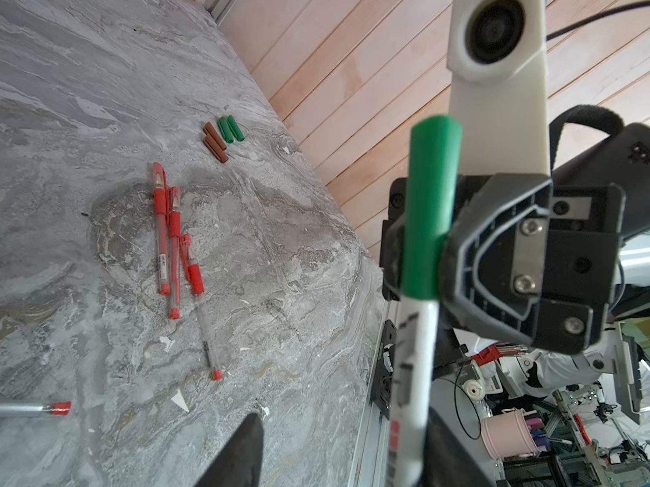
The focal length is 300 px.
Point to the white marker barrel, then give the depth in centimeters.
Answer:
[414, 357], 7.2 centimeters

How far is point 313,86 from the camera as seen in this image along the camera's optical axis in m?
0.725

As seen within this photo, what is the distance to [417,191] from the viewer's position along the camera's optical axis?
76 millimetres

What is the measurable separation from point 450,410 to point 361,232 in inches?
18.24

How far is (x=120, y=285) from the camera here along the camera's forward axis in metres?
0.265

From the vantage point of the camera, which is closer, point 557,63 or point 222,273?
point 222,273

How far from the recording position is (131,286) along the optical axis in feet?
0.889

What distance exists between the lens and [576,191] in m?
0.125

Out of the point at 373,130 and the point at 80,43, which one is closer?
the point at 80,43

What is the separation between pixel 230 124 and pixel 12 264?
1.168ft

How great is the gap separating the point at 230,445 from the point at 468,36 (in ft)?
0.542

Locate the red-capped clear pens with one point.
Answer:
(163, 239)

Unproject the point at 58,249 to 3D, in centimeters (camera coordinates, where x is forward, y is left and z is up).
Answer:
(24.4, 21.0, -0.5)

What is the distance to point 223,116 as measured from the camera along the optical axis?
0.493 metres

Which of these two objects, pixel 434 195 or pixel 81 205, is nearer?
pixel 434 195

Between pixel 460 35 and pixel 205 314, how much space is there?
0.990 feet

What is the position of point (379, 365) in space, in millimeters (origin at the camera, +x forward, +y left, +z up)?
(518, -99, -206)

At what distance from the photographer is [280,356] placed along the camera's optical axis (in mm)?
364

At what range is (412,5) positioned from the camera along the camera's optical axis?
620mm
